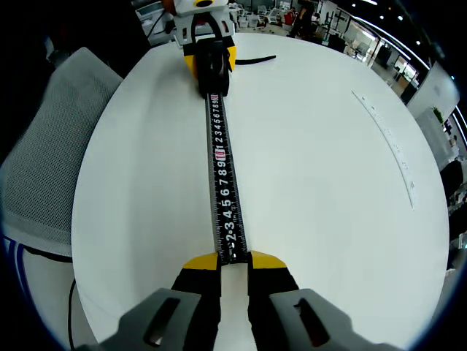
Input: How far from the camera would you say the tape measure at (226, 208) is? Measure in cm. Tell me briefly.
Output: Approximately 12.6 cm.
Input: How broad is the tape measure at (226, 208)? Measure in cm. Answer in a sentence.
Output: I'd estimate 2.3 cm.
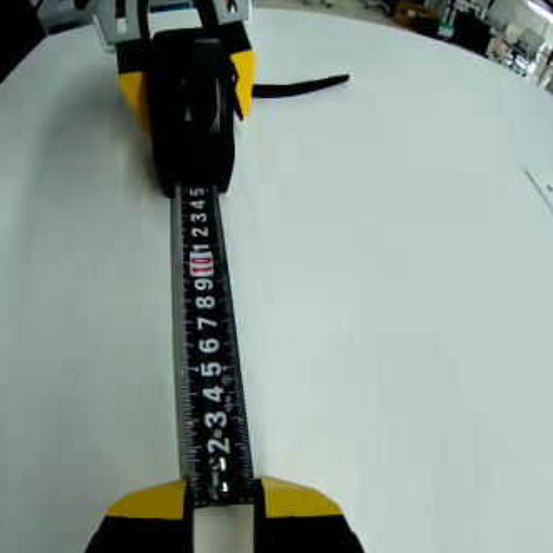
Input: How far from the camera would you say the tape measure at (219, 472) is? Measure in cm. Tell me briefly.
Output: Approximately 11.1 cm.
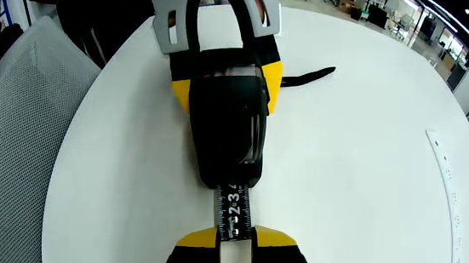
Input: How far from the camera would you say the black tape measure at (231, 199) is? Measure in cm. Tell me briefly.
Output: Approximately 11.9 cm.
